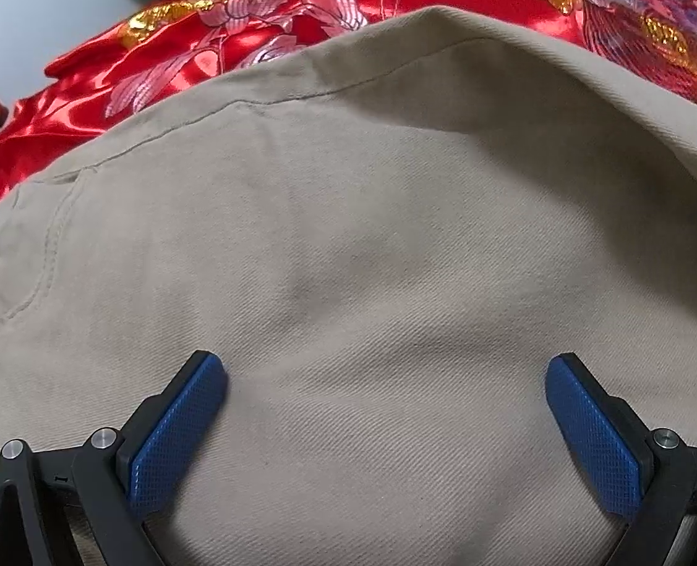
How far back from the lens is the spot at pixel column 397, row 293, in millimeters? around 103 mm
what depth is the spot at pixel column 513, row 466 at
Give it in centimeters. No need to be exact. around 8 cm
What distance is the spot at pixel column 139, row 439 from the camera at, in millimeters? around 69 mm
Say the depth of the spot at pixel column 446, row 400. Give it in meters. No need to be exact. around 0.09 m
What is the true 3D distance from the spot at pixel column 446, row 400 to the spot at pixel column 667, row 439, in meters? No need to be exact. around 0.05 m
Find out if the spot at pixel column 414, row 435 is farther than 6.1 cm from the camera yes
